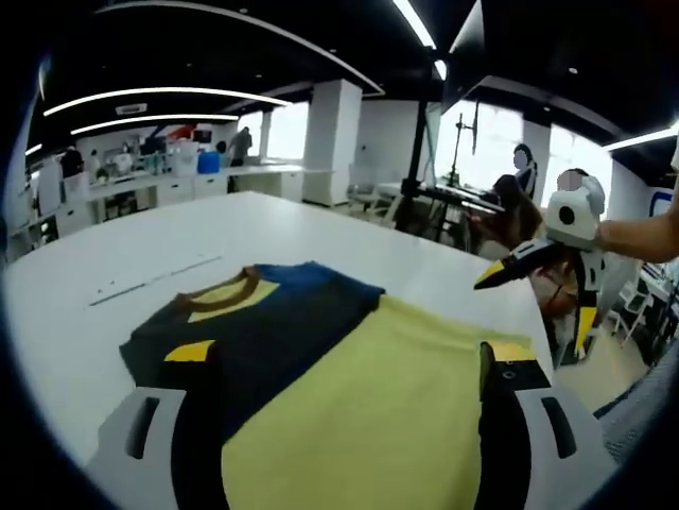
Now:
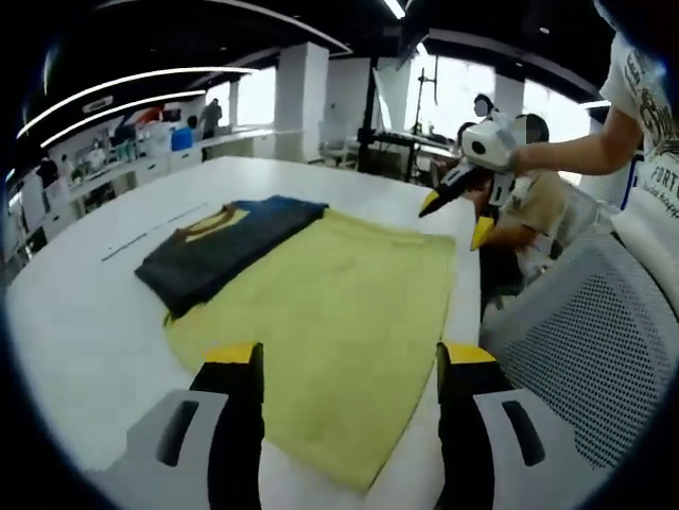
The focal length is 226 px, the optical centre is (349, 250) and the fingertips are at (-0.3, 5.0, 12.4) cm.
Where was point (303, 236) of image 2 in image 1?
[356, 341]
